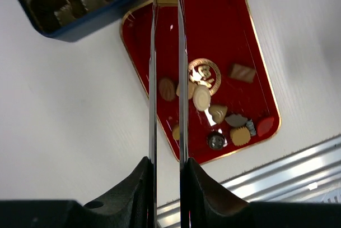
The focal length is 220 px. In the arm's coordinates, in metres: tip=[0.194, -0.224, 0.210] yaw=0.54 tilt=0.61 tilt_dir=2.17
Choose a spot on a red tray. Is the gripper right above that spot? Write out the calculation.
Red tray: at (218, 34)
Going straight down, the gripper lands at: (174, 113)
Gap right in the picture ≈ 0.059 m
Gap up in the picture ≈ 0.113 m
Picture right, in the arm's axes = (cos(yaw), sin(yaw)) = (cos(0.54), sin(0.54)) = (0.858, 0.514)
Picture up, in the arm's axes = (-sin(yaw), cos(yaw)) = (-0.514, 0.858)
Move = gap right × picture right + gap up × picture up = 0.059 × (0.858, 0.514) + 0.113 × (-0.514, 0.858) = (-0.007, 0.127) m
Goal = tip + move = (0.194, -0.224) + (-0.007, 0.127) = (0.187, -0.097) m
Length of the move = √((-0.007)² + 0.127²) = 0.127 m
Lined up (within 0.02 m)? 0.127 ≥ 0.02, so no
